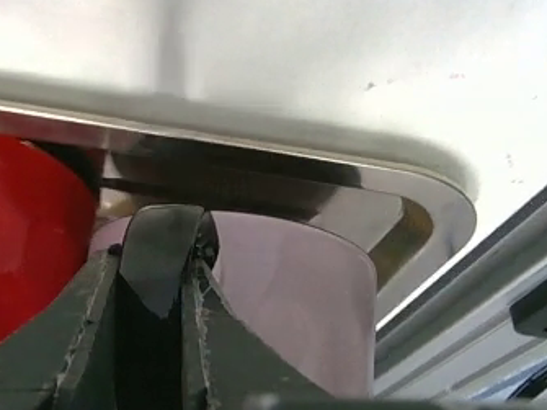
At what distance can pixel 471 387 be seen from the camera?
37.3cm

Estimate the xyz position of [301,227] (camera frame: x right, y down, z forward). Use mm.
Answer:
(7, 6, 175)

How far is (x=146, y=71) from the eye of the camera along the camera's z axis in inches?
6.44

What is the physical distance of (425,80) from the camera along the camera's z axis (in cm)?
17.0

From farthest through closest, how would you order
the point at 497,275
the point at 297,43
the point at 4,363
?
1. the point at 497,275
2. the point at 297,43
3. the point at 4,363

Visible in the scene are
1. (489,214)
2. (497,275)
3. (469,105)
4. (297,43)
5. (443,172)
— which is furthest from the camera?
(497,275)

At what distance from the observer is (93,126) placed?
0.17 metres

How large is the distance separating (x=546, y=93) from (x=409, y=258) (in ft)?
0.25

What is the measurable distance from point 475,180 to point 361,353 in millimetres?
66

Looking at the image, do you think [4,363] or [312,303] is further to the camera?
[312,303]

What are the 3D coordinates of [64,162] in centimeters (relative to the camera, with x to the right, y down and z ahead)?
(-6.5, -1.3, 19.2)

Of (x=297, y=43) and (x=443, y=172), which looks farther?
(x=443, y=172)

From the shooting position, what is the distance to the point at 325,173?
0.19m

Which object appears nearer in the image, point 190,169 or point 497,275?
point 190,169

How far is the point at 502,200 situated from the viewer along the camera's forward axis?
0.22 metres

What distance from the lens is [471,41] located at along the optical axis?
16.0 cm

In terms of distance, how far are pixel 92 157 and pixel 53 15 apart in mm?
55

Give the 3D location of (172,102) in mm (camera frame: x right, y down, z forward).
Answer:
(-28, -28, 174)

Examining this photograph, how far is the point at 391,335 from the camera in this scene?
1.050 feet

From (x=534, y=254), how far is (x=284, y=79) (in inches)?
5.33

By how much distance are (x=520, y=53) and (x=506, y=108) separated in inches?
0.80

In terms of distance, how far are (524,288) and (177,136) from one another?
0.17 meters

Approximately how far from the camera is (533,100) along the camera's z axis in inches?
6.99
